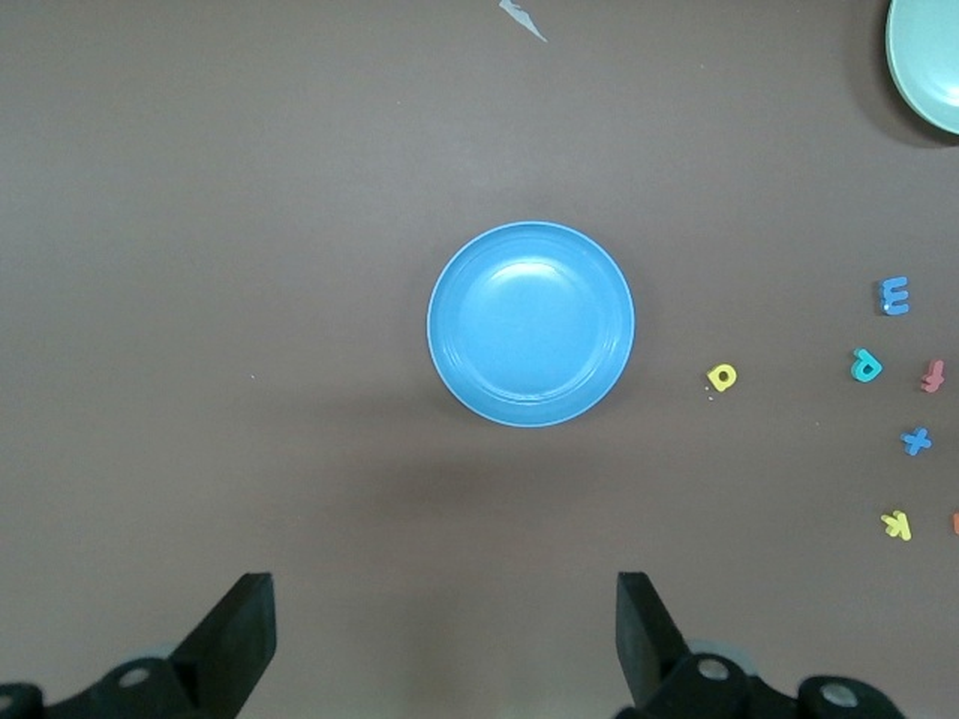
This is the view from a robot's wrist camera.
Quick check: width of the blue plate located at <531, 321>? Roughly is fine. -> The blue plate located at <531, 321>: about 20 centimeters.
